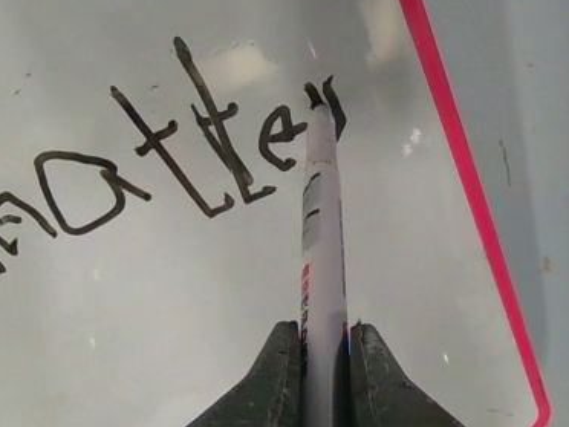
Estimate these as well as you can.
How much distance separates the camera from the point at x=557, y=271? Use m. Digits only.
0.333
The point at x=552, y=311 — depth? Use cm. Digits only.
33.1
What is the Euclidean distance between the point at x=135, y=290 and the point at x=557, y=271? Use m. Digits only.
0.217
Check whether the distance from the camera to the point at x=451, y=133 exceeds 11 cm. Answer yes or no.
Yes.
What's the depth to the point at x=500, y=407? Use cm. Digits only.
29.5
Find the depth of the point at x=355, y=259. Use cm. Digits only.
23.3
